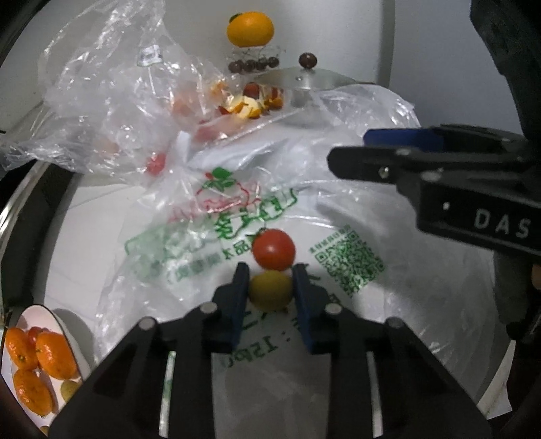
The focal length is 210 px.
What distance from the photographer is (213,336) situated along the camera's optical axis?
65 millimetres

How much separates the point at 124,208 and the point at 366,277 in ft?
0.81

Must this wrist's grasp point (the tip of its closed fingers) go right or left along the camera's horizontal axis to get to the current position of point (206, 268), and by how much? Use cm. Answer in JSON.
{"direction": "left", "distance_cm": 4.6}

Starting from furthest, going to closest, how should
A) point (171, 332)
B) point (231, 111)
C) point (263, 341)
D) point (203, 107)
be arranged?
point (231, 111)
point (203, 107)
point (263, 341)
point (171, 332)

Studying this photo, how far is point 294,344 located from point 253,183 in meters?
0.12

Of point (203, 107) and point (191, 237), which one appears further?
point (203, 107)

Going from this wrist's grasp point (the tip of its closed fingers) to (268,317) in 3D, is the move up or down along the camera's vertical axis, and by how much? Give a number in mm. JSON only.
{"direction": "down", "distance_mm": 28}

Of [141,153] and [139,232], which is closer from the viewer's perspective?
[139,232]

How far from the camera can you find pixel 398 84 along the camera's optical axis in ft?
1.25

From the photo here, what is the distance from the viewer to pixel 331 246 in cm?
15.2

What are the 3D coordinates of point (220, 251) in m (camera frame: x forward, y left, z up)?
(0.153, 0.037, -0.025)

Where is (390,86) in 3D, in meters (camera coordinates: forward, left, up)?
(0.407, -0.330, 0.358)

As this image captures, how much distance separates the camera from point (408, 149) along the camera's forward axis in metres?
0.07

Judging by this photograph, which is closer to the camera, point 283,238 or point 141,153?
point 283,238

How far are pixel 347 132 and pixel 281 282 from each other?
0.13 meters

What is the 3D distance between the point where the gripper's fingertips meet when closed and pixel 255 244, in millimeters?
21

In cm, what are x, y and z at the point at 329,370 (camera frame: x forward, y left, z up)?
(9.4, -3.6, -9.0)

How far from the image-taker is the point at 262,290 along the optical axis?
4.08 inches

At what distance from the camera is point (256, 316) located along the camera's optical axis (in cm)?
12.0

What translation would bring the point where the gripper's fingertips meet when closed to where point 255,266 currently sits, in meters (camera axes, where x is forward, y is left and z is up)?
(0.013, 0.009, 0.000)

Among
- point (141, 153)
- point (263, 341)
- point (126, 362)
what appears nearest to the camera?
point (126, 362)

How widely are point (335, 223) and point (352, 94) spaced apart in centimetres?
12.1

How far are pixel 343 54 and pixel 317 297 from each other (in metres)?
0.73

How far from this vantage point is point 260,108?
319mm

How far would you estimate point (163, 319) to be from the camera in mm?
115

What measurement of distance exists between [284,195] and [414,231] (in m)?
0.12

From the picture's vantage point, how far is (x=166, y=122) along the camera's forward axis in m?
0.19
